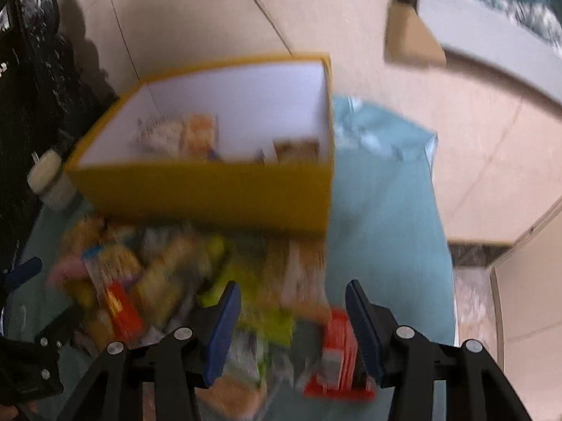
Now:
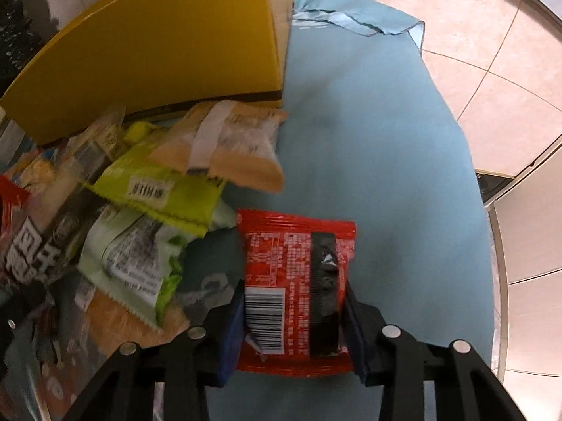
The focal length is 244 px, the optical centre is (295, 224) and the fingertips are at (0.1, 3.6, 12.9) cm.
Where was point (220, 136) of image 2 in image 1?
[297, 285]
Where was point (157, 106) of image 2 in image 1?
[230, 226]
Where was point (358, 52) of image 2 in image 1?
[381, 184]
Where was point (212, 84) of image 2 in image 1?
[274, 222]
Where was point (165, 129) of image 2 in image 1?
[242, 252]
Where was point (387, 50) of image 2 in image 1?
[404, 178]
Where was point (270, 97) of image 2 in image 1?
[317, 237]
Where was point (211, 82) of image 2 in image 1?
[273, 221]
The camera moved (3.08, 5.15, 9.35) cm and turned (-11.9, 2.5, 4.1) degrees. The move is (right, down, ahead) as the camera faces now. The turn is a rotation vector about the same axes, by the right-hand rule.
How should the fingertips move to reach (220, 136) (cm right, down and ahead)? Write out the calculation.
Same point in image 1: (297, 285)
Lens distortion: too large to triangulate
Depth ≈ 10.6 cm
Right of the camera ≈ -3.5 cm
Down from the camera ≈ -4.2 cm
From the fingertips = (right, down, depth) - fingertips = (-3.5, -4.2, 10.6) - (0.1, 3.6, 12.9) = (-3.6, -7.8, -2.3) cm
Would the fingertips close on that exact spot? no
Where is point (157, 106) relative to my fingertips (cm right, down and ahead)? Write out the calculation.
Same point in image 1: (230, 226)
Lens distortion: too large to triangulate
Depth ≈ 15.8 cm
Right of the camera ≈ -11.2 cm
Down from the camera ≈ -9.6 cm
From the fingertips = (right, down, depth) - fingertips = (-11.2, -9.6, 15.8) - (0.1, 3.6, 12.9) = (-11.3, -13.2, 2.9) cm
Would the fingertips close on that exact spot? no
